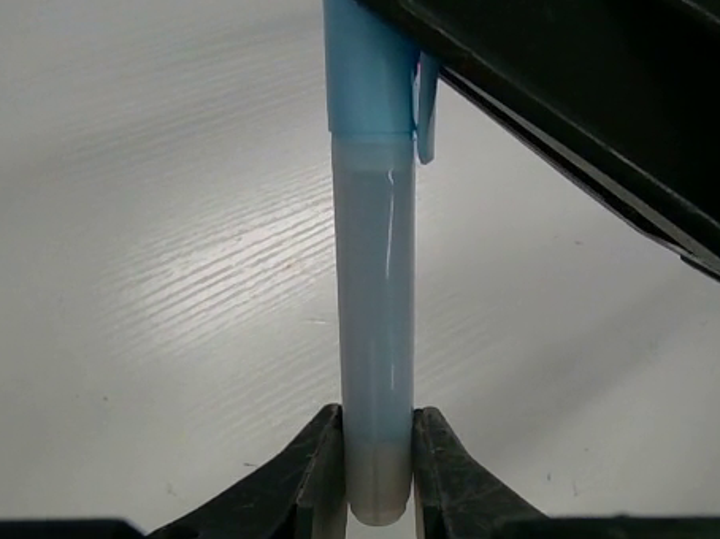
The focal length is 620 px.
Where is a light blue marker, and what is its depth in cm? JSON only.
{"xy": [371, 61], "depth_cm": 9.8}
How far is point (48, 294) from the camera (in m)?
0.277
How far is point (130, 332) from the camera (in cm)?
28.4
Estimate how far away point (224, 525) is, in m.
0.076
